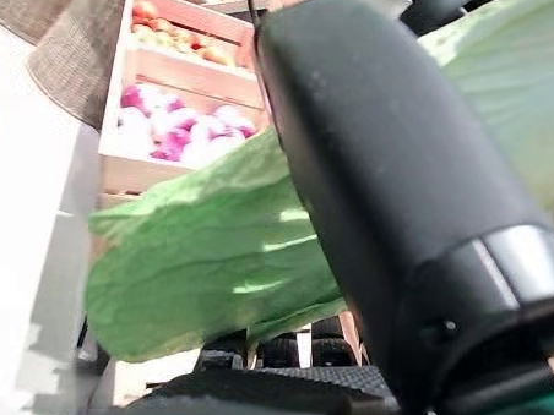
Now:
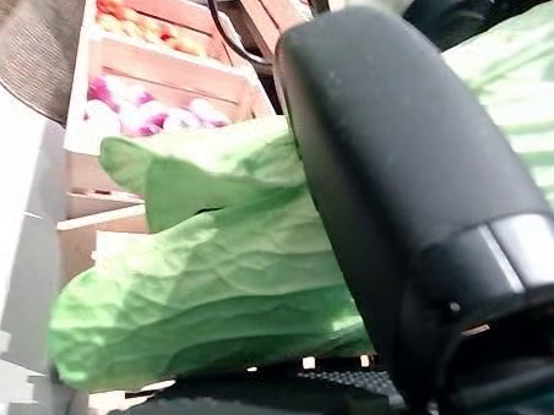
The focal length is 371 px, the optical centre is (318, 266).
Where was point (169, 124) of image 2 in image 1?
[197, 129]
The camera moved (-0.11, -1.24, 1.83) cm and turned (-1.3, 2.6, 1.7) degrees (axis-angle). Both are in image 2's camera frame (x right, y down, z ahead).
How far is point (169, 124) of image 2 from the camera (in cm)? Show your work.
In image 1: (197, 129)
Lens distortion: small
With the camera's turn undone = (197, 129) rotated by (1.3, -2.6, -1.7) degrees = (173, 121)
Shift in x = 173 - 169 = 4 px, too small to triangulate
Estimated depth ≈ 79.1 cm
